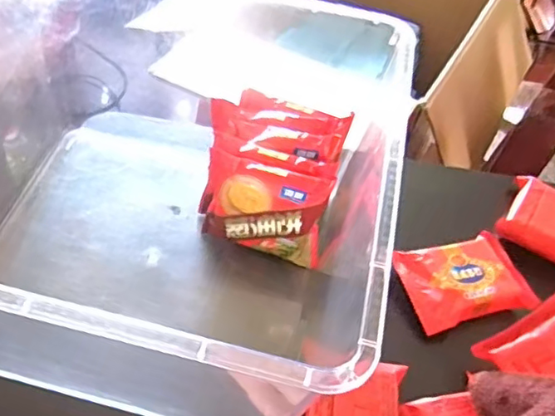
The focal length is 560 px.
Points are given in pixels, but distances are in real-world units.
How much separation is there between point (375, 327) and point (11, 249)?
1.015 ft

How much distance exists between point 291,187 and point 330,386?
20.8 centimetres

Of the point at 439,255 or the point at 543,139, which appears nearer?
the point at 439,255

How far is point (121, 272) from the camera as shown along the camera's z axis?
1.370ft

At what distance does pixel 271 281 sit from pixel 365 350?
0.686 feet

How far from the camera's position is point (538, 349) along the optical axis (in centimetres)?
38.0

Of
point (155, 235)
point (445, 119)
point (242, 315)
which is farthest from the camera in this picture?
point (445, 119)

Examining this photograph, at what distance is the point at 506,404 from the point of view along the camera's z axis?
270mm

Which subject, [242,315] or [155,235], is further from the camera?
[155,235]

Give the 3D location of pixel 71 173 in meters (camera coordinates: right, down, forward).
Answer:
(-0.182, -0.029, 0.483)

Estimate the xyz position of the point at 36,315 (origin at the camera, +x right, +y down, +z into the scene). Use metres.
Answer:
(-0.103, 0.045, 0.224)

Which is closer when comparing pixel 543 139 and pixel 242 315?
pixel 242 315

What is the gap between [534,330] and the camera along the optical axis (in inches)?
15.28

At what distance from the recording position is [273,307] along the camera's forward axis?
1.370 feet

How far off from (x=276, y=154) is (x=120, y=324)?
224 millimetres

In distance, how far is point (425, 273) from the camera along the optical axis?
1.432 ft

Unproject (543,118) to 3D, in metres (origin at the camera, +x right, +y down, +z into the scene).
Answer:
(0.257, -0.083, 0.593)

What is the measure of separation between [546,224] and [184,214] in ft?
0.996

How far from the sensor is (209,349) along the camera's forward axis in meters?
0.223

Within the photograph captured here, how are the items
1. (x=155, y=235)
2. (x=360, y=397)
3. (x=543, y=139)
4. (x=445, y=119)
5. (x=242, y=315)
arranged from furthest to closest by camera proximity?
(x=445, y=119)
(x=543, y=139)
(x=155, y=235)
(x=242, y=315)
(x=360, y=397)

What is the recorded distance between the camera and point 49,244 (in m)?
0.424

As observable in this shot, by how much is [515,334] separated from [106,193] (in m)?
0.336

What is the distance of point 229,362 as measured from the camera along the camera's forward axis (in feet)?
0.725
